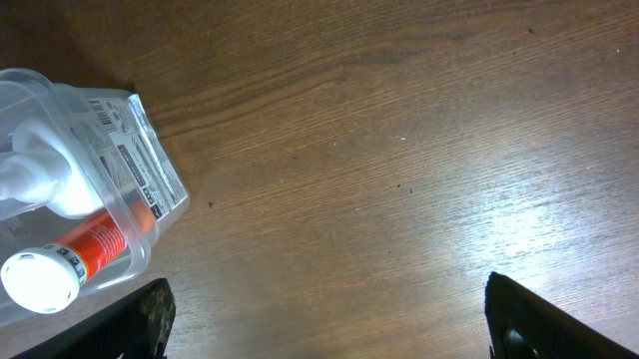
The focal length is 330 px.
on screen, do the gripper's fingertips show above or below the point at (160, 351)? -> above
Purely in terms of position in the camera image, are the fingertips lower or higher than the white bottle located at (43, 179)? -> lower
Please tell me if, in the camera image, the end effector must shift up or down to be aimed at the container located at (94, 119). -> up
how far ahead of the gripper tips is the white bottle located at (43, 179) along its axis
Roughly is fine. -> ~8 cm
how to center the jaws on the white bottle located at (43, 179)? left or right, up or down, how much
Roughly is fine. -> left 14 cm and up 0 cm
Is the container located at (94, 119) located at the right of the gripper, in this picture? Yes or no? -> no
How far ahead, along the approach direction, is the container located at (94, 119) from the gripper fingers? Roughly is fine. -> ~12 cm
